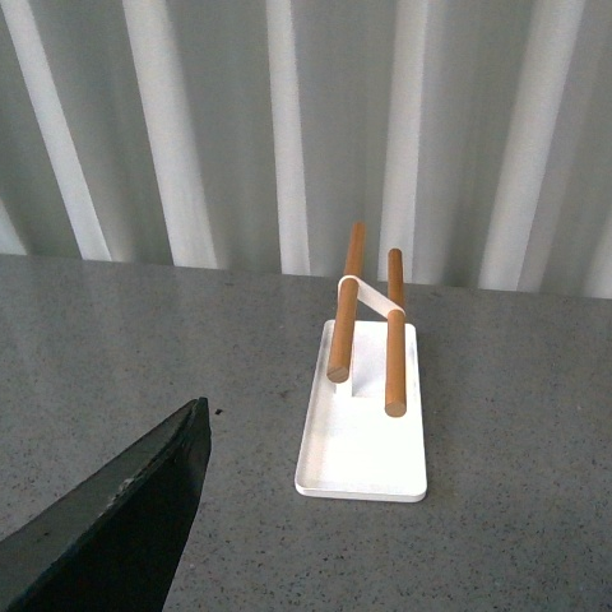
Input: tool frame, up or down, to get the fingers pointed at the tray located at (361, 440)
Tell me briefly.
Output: Move down.
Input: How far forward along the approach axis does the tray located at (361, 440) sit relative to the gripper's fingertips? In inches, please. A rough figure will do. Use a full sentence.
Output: Along the tool axis, the tray located at (361, 440) sits beyond the tool tip by 10 in.
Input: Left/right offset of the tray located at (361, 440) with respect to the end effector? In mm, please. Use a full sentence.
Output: The left/right displacement of the tray located at (361, 440) relative to the tool tip is 13 mm left.
